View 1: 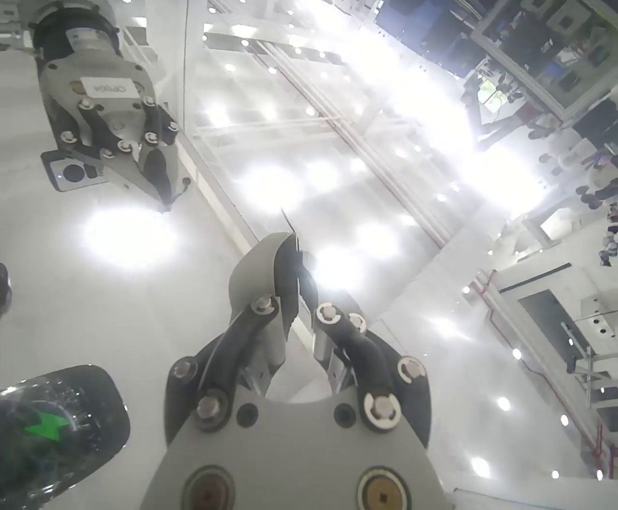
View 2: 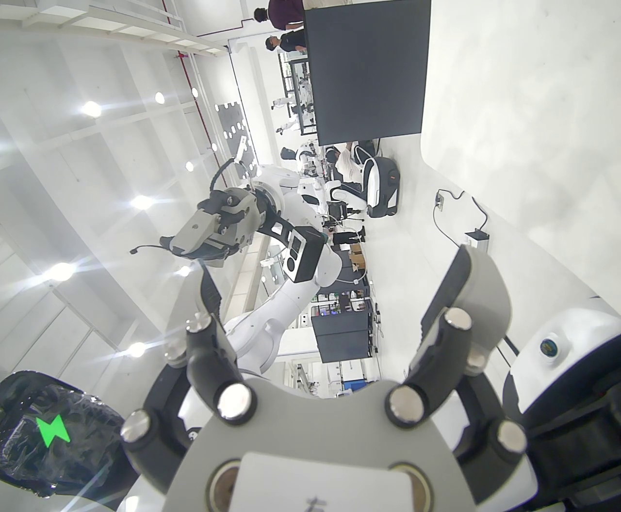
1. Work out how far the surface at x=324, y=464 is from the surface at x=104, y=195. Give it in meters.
~5.00 metres.
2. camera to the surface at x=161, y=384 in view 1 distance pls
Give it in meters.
~1.59 metres.
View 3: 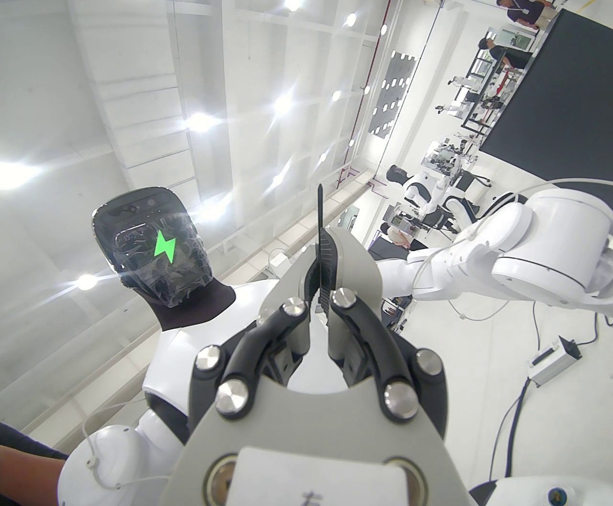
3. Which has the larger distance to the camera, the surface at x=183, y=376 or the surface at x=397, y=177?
The surface at x=397, y=177.
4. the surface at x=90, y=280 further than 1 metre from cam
Yes.
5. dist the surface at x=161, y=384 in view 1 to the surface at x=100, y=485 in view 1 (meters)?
~0.65 metres.
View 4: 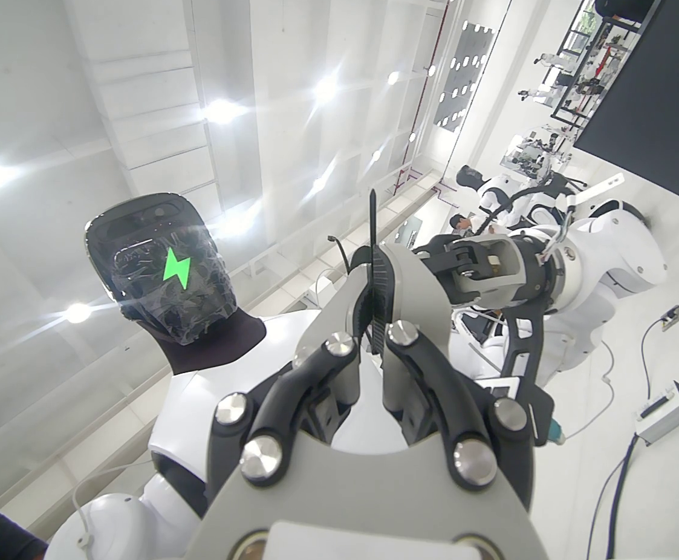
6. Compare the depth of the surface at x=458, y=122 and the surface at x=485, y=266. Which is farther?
The surface at x=458, y=122.
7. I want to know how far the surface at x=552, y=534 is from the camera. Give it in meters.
~1.26 metres.
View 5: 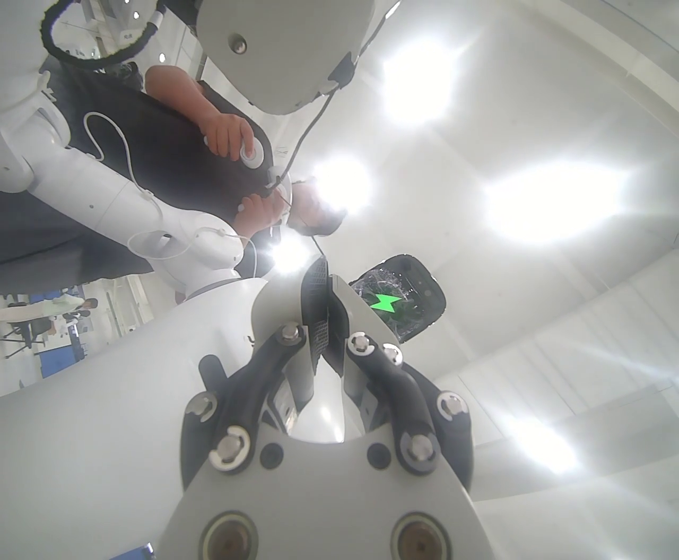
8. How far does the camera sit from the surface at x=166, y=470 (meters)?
~0.23 metres.
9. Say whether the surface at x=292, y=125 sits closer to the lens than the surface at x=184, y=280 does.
No.
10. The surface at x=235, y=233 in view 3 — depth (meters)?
~4.02 metres.
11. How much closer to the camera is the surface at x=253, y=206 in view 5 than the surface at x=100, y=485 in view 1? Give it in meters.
0.50 metres.
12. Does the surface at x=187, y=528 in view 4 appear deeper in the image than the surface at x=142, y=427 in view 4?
No.
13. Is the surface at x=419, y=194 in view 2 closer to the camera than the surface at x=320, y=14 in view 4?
Yes.
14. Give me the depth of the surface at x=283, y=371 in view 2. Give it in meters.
~5.36 metres.
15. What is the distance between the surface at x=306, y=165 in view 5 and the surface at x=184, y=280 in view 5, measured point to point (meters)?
~4.40 metres.
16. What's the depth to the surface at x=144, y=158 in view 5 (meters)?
~0.64 metres.
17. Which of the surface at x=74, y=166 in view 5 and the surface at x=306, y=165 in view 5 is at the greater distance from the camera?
The surface at x=306, y=165 in view 5.
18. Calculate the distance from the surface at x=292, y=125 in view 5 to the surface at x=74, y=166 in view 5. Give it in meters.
~4.36 metres.
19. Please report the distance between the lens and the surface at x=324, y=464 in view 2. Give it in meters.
~0.05 metres.
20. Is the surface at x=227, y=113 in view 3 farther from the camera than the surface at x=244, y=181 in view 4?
No.
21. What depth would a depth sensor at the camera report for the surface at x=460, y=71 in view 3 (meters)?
~4.27 metres.
